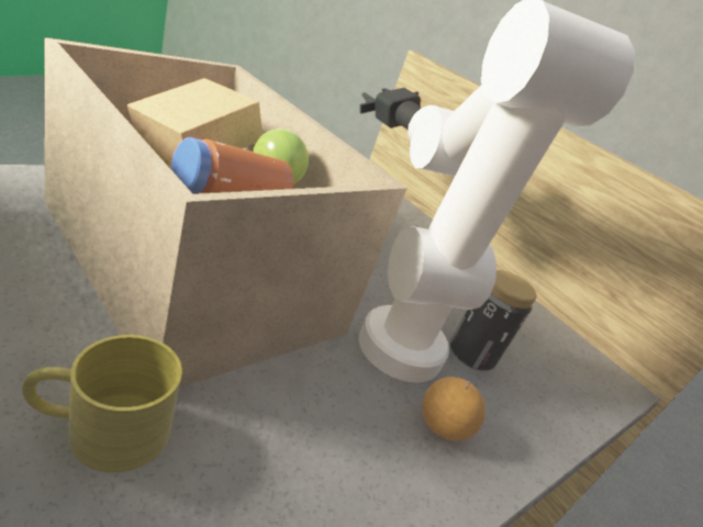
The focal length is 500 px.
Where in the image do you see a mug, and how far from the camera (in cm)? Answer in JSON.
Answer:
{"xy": [115, 384], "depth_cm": 46.7}

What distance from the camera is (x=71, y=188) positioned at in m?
0.595

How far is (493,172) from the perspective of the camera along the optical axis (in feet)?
1.619

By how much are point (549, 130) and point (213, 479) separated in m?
0.440

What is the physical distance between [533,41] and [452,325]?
1.458ft

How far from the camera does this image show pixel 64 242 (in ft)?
2.099

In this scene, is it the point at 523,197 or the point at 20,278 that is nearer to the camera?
the point at 20,278

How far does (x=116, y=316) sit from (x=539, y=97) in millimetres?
476

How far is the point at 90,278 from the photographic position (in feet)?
1.941

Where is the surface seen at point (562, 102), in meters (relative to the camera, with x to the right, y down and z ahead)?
(0.187, -0.142, 0.443)

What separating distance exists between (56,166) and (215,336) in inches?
13.10

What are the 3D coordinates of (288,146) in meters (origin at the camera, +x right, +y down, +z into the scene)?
(-0.075, -0.139, 0.593)

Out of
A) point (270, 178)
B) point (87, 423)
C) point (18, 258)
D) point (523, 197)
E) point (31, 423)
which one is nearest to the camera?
point (87, 423)

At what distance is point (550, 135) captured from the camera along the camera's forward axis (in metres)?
0.473

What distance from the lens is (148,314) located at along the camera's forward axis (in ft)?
1.548

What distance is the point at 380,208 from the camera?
0.548 metres

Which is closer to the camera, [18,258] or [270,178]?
[270,178]

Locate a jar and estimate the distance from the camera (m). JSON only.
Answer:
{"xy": [493, 322], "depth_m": 0.645}

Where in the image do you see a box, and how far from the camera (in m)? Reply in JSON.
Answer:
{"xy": [197, 118], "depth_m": 0.590}

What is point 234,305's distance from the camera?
0.489 metres
